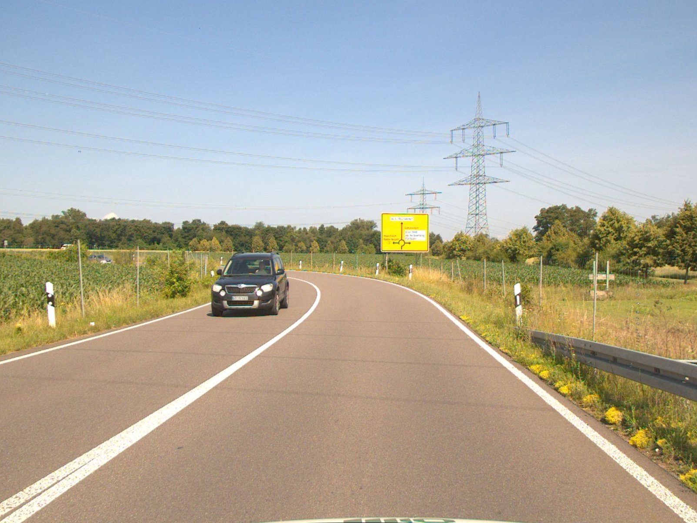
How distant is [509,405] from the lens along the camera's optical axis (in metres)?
7.26

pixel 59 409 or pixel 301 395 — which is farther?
pixel 301 395

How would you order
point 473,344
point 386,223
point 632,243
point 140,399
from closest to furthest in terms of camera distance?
point 140,399 → point 473,344 → point 386,223 → point 632,243

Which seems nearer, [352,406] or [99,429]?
[99,429]

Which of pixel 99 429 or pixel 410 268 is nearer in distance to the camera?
pixel 99 429

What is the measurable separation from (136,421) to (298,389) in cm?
212

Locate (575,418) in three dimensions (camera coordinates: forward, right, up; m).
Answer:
(6.75, 2.19, -1.44)

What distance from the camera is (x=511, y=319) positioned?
47.8ft

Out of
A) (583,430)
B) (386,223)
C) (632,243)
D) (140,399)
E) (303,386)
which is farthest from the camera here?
(632,243)

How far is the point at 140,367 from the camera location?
9.96 metres

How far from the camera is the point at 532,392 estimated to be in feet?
26.3

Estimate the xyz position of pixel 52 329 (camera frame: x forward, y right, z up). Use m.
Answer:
(14.33, -5.97, -1.31)

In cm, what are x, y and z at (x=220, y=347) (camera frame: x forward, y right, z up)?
(1185, -214, -138)

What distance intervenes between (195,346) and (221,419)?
572 centimetres

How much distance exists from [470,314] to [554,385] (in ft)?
29.1

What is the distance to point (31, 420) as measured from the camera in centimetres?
665

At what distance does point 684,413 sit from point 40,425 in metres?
5.79

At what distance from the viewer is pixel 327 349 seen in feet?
38.7

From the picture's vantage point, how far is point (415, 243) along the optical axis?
164 feet

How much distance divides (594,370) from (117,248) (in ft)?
252

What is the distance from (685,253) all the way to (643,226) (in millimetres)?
9736

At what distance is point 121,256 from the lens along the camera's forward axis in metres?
79.5

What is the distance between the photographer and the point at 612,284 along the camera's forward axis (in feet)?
167
